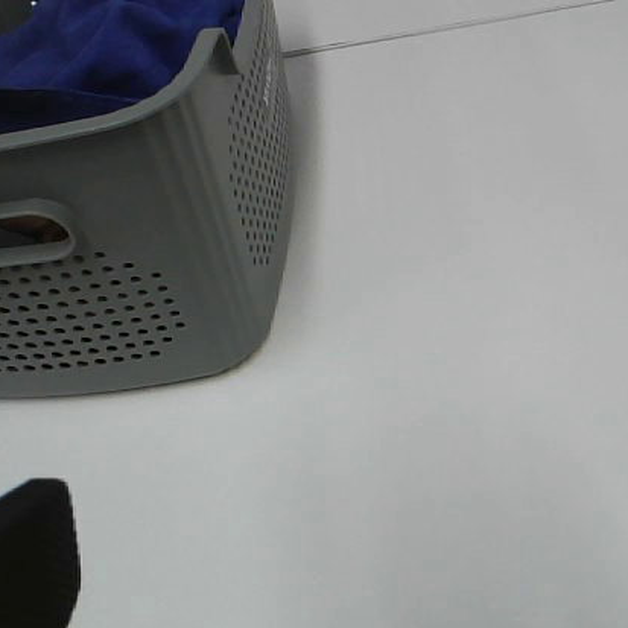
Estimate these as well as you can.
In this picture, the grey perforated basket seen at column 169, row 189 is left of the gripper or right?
The grey perforated basket? left.
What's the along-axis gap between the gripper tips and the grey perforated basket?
It's 0.242 m.
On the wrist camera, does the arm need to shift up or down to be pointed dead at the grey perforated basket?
Up in the wrist-cam view.
